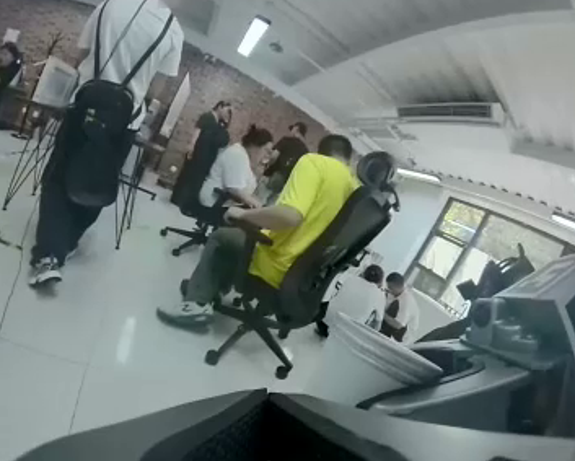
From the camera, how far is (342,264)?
1192mm

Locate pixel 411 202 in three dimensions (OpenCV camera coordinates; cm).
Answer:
(290.8, -69.8, 559.9)

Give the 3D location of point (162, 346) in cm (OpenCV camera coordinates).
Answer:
(-56.0, 50.8, 94.5)

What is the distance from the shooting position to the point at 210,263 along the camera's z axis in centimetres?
127.2

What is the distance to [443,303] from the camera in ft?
14.903

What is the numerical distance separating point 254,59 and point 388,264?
5.010 meters

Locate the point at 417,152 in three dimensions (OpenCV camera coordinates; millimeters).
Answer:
(2652, -1641, 4779)

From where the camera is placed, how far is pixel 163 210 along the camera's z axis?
282.8cm

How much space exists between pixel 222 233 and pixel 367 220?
0.754 meters

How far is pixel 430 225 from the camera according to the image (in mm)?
5155

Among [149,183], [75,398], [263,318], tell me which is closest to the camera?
[75,398]

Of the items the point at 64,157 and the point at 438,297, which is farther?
the point at 438,297

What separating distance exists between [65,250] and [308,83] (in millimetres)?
4489

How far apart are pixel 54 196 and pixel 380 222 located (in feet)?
4.779

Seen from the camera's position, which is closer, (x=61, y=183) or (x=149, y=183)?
(x=61, y=183)

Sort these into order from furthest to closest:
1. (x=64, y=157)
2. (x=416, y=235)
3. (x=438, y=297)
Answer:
(x=416, y=235) → (x=438, y=297) → (x=64, y=157)

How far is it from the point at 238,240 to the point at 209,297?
345 mm

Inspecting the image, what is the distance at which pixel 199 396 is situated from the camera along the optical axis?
0.801m

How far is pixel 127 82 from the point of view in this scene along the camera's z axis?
0.886 metres

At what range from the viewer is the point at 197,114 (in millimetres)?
3978

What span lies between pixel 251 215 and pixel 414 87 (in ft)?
10.633

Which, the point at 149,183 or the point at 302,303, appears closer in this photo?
the point at 302,303

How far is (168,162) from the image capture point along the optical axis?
13.187ft
